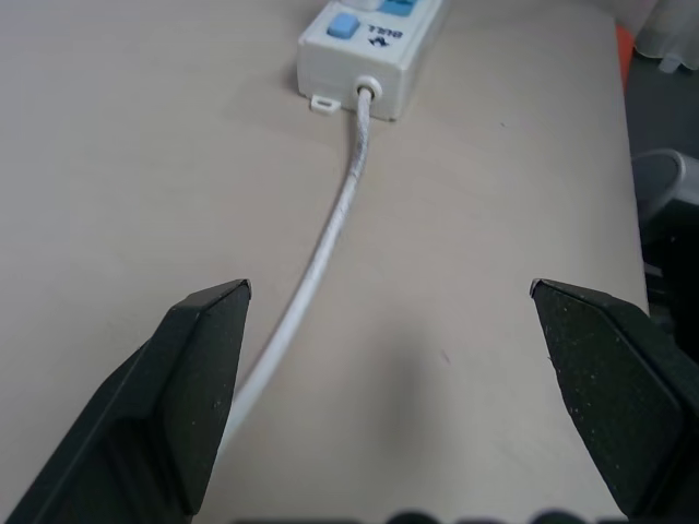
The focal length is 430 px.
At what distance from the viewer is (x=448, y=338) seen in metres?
0.159

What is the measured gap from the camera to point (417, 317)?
16.2cm

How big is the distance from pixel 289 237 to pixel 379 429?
3.16 inches

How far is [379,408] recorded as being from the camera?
141 millimetres

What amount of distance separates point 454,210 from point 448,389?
0.278ft

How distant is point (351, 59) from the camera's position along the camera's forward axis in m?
0.206

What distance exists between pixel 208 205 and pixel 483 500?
0.148 meters

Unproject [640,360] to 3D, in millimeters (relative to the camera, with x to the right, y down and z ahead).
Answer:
(45, 15, 65)

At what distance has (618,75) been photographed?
0.924 ft

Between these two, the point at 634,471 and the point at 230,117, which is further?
the point at 230,117

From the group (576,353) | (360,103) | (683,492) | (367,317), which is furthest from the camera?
(360,103)

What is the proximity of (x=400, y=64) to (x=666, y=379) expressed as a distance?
18.1 centimetres

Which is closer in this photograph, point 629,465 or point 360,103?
point 629,465

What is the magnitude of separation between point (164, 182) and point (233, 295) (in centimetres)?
11.5

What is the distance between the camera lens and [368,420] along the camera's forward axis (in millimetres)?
139

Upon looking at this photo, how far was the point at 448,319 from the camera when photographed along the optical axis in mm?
164

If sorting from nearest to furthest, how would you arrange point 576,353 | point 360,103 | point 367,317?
point 576,353 < point 367,317 < point 360,103

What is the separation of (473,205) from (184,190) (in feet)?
0.425

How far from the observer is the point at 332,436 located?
135 millimetres

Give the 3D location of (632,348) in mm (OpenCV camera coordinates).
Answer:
(45, 13, 67)

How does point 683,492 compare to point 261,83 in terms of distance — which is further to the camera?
point 261,83

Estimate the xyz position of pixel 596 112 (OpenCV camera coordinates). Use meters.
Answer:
(0.149, -0.092, 0.256)

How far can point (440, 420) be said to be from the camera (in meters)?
0.143
